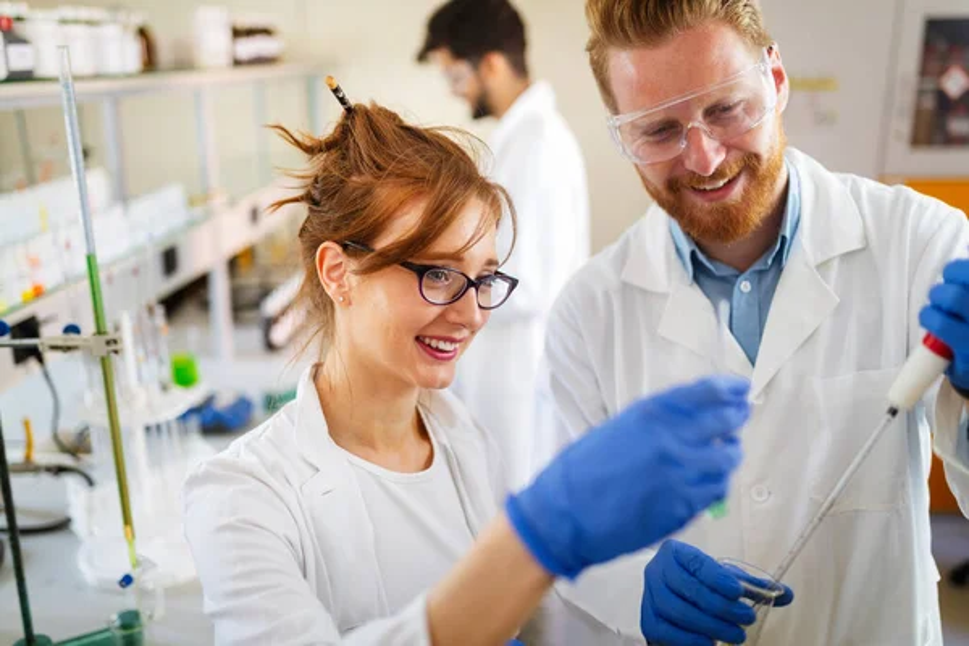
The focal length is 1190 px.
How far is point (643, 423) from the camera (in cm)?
80.4
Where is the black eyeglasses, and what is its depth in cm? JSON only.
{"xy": [454, 283], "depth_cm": 102.0}
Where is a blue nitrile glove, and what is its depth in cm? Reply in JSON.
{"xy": [635, 477], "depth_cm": 79.1}
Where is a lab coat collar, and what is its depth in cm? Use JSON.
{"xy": [793, 285], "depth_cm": 110.3}
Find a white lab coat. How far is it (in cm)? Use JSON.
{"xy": [532, 262], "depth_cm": 191.9}
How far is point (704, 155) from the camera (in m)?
1.05
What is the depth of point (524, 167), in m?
1.92
